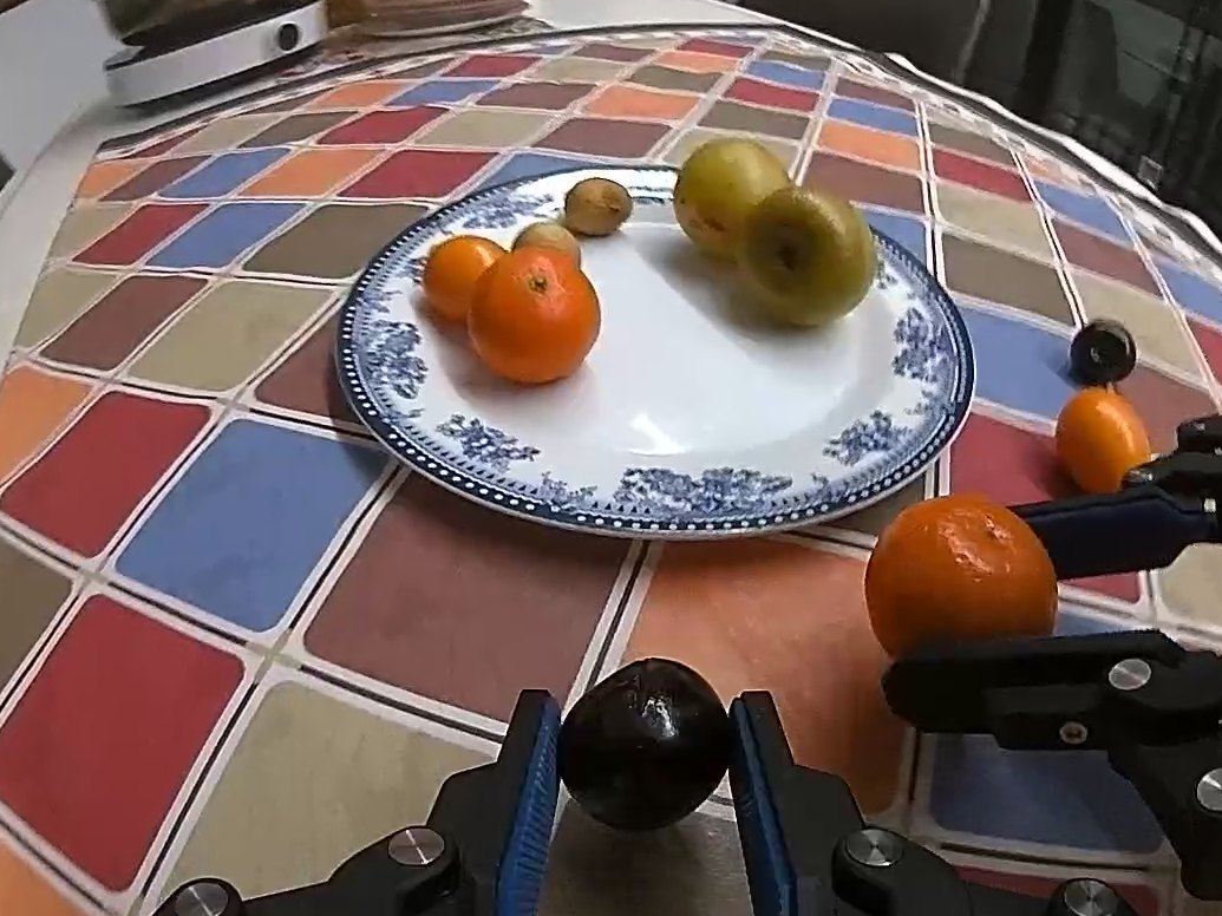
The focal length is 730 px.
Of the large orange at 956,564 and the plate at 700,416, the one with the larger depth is the plate.
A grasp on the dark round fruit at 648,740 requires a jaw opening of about 2.9 centimeters.
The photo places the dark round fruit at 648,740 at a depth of 10.9 centimeters.
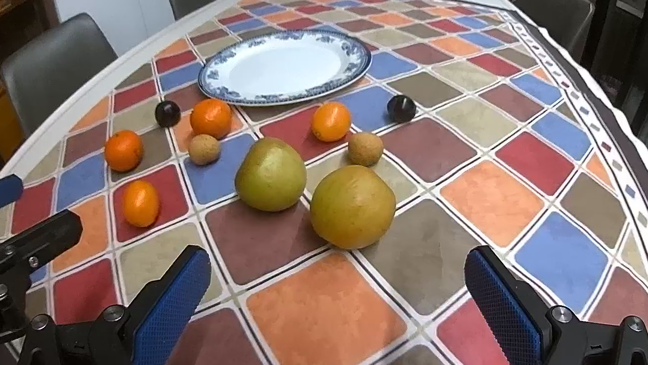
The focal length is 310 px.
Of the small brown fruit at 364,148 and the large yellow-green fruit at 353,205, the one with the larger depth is the small brown fruit.
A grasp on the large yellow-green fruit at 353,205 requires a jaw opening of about 4.8 centimeters.
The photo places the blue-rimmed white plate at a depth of 38.1 centimeters.
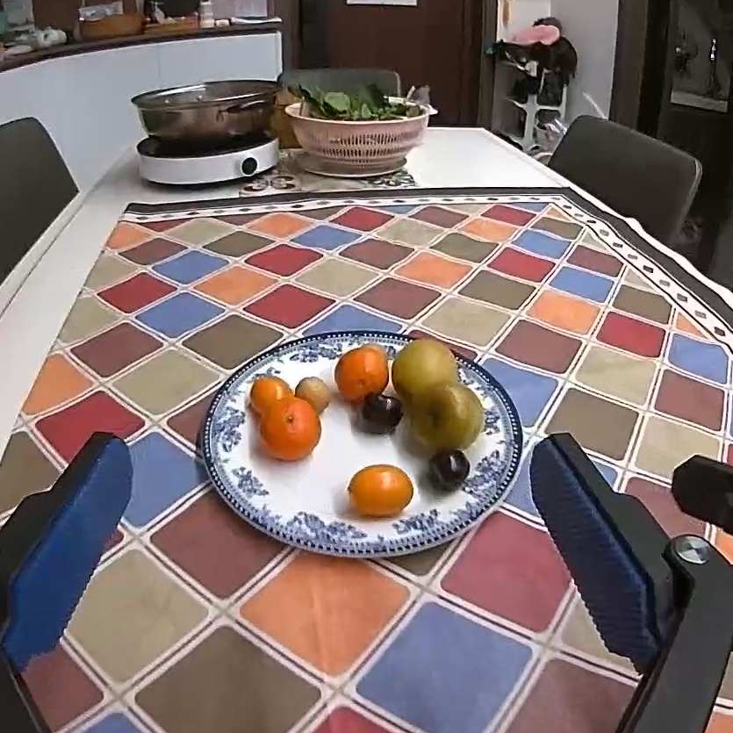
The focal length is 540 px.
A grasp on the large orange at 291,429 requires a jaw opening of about 3.8 centimeters.
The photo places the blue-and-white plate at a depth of 30.5 centimeters.
